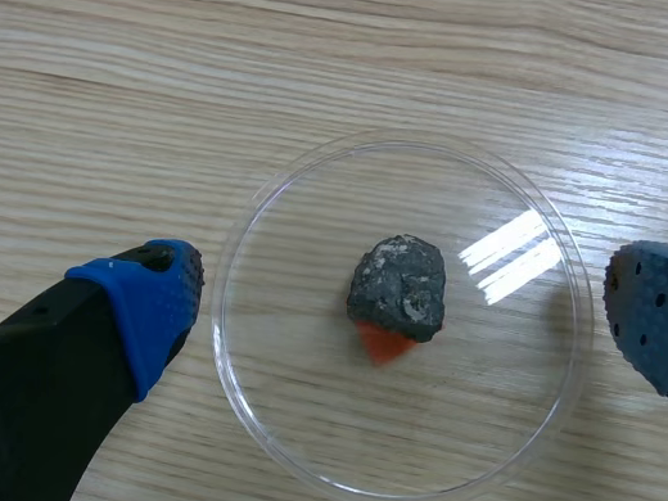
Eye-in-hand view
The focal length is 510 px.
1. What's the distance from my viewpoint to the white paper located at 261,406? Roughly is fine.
I can't find the white paper in this picture.
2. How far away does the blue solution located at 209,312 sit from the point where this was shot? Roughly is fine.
This photo doesn't show any blue solution.
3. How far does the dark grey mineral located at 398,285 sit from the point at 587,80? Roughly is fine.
Estimated: 86mm.
